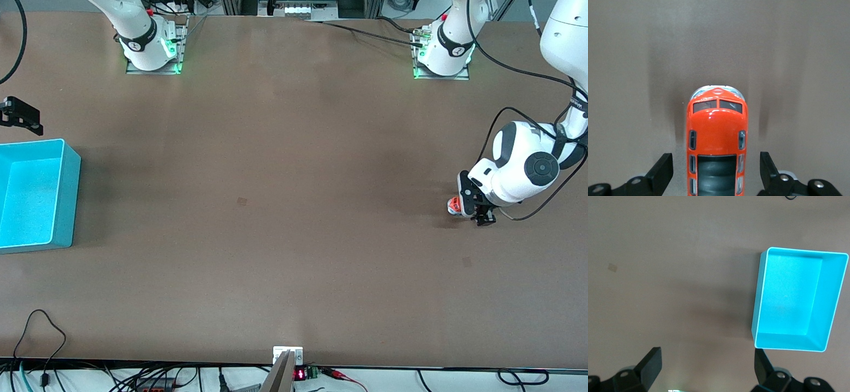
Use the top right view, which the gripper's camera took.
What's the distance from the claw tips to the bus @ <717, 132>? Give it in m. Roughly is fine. 0.06 m.
